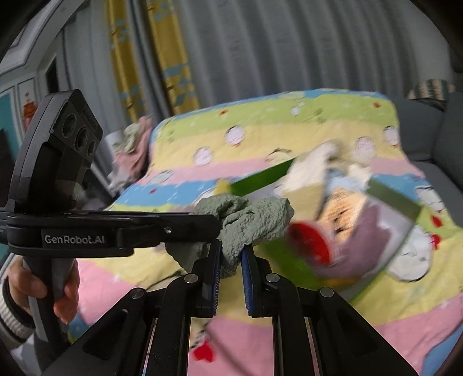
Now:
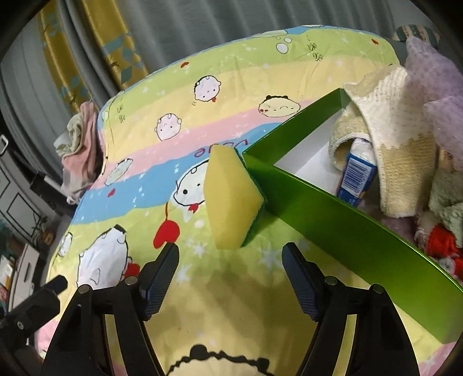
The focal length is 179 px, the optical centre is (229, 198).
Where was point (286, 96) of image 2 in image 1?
[290, 150]
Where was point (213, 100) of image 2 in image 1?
[237, 145]
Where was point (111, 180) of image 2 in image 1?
[153, 182]
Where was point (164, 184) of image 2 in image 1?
[189, 195]
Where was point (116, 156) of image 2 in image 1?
[160, 166]
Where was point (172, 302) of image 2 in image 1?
hidden
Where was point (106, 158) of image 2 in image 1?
[152, 165]
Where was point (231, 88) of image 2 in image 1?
[252, 139]
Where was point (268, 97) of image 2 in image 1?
[276, 149]
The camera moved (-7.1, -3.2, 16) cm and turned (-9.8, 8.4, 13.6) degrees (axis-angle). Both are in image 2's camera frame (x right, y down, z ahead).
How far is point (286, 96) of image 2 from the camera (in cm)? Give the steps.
Match in image 1: (290, 150)
Lens distortion: too large to triangulate
Depth ≈ 35.9 cm
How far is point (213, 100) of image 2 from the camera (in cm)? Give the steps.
Match in image 1: (237, 145)
Lens distortion: too large to triangulate
Depth ≈ 38.0 cm
